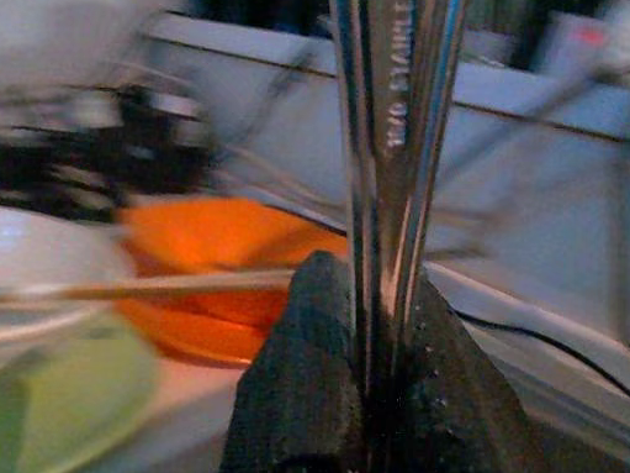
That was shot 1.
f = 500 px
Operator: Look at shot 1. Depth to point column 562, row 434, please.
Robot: About 34.2 centimetres
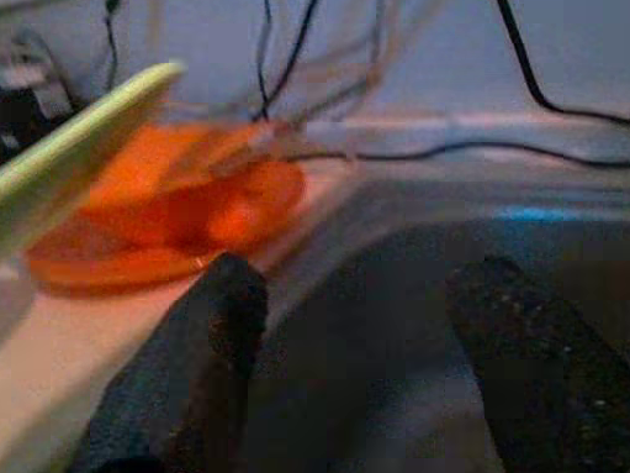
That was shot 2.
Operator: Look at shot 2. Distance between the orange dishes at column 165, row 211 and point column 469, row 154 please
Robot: About 25.8 centimetres
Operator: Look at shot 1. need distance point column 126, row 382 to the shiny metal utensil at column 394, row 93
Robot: About 26.1 centimetres
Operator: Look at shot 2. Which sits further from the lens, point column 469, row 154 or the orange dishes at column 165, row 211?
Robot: Point column 469, row 154
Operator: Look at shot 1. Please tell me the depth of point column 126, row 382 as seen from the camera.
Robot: About 27.4 centimetres
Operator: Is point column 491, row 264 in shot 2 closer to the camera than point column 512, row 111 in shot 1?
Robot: Yes
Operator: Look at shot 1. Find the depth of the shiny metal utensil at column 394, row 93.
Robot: About 6.1 centimetres
